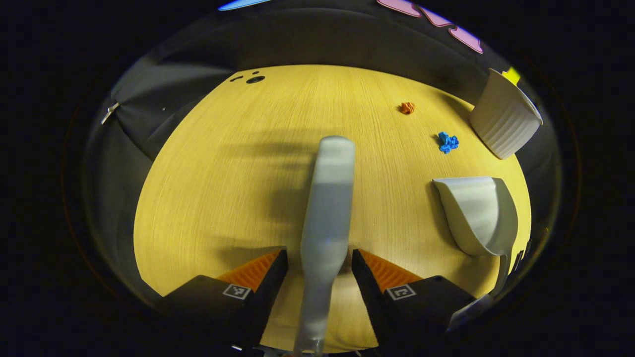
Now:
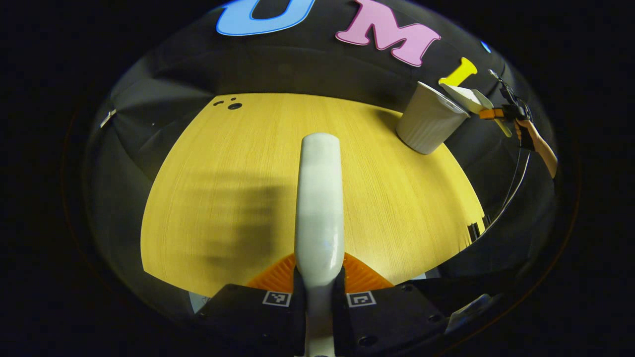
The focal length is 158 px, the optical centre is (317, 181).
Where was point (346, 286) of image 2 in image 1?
on the gripper
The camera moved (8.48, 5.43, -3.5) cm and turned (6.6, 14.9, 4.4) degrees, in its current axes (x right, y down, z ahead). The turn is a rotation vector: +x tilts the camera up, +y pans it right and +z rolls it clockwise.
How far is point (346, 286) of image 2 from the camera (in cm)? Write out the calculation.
Same point in image 1: it moves with the camera, so can't triangulate
Depth by eye ≈ 7.7 cm
